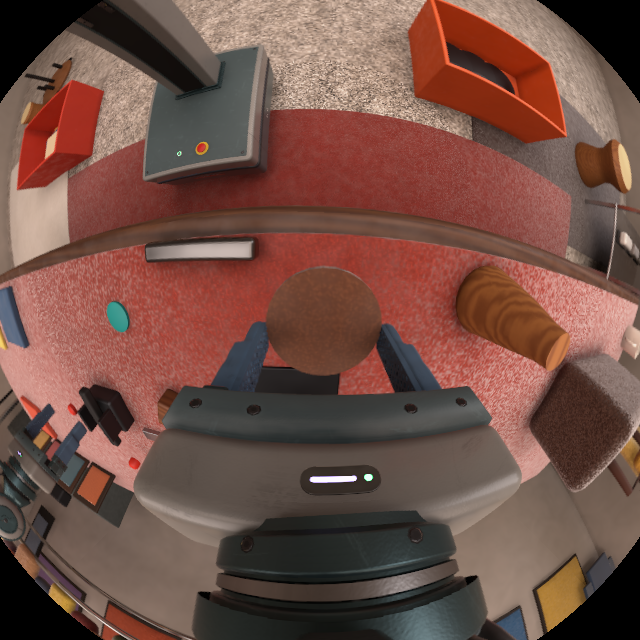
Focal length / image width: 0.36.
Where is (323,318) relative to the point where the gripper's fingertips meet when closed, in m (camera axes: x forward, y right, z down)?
(-0.011, 0.000, -0.012)

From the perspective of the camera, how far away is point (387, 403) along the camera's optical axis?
71 mm

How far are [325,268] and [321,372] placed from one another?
0.077 m

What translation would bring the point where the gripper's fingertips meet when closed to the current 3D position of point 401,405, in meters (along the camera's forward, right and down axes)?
(-0.093, 0.025, 0.017)

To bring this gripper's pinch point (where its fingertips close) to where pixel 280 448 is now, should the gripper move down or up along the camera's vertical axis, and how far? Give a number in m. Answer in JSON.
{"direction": "down", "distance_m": 0.023}

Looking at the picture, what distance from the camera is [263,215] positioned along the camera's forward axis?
0.737ft

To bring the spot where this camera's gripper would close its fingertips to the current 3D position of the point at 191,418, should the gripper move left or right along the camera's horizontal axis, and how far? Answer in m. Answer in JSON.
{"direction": "left", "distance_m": 0.042}

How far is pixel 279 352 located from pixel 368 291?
7.4cm

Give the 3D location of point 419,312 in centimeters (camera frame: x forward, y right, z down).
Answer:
(26.5, 12.1, -0.9)

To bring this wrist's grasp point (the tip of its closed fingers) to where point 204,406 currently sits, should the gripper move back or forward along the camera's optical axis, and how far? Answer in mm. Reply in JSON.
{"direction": "back", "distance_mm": 98}

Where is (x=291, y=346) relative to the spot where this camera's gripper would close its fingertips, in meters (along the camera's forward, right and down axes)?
(-0.003, -0.022, 0.008)

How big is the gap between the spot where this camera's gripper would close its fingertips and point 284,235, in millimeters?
123

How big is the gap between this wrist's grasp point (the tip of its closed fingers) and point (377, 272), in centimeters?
11.9

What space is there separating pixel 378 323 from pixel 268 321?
0.074 m

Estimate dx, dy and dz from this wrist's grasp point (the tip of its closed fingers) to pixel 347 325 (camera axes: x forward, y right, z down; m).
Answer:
(-0.009, 0.016, -0.007)

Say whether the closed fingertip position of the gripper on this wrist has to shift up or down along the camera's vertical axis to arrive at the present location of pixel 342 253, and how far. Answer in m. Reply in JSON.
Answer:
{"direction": "up", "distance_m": 0.080}

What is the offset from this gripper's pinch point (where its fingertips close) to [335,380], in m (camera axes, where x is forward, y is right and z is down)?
(0.137, 0.018, 0.069)

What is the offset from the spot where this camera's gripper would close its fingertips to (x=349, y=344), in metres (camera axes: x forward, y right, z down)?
(-0.003, 0.018, 0.006)

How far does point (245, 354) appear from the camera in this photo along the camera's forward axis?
118 millimetres

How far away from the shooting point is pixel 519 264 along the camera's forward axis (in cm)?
23.6
